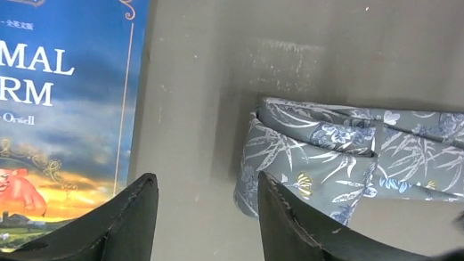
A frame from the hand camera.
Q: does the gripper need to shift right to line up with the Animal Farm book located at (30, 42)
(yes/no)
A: no
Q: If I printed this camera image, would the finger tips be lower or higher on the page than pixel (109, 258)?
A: higher
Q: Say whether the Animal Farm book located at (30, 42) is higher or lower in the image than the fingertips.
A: higher
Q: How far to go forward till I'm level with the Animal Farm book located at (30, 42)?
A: roughly 7.5 centimetres
